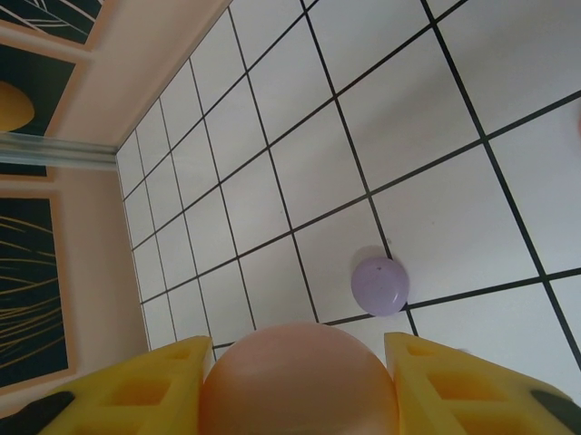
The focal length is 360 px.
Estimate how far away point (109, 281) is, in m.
0.68
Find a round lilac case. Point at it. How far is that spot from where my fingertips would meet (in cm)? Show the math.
Where the fingertips would meet: pixel (298, 353), depth: about 9.3 cm
Round lilac case: pixel (380, 285), depth: about 28.7 cm
Ahead = object depth - fingertip depth = 28.7 - 9.3 = 19.4 cm
Right of the fingertips: about 7.0 cm
Down from the fingertips: about 1.7 cm
Distance = sqrt(ahead^2 + right^2 + down^2) = sqrt(19.4^2 + 7.0^2 + 1.7^2) = 20.7 cm
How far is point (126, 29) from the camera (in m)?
0.48
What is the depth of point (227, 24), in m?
0.45
